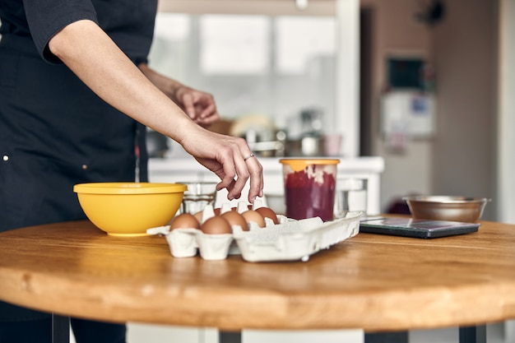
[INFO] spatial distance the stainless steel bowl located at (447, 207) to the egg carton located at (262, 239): 2 ft
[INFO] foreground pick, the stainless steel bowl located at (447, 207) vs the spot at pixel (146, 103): the spot at pixel (146, 103)
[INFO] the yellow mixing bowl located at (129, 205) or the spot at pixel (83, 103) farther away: the spot at pixel (83, 103)
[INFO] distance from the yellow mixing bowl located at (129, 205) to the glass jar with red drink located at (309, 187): 1 ft
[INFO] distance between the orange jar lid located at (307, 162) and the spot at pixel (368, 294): 2 ft
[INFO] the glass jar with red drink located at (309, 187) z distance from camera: 5 ft
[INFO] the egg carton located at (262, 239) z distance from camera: 4 ft
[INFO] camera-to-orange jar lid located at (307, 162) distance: 5 ft
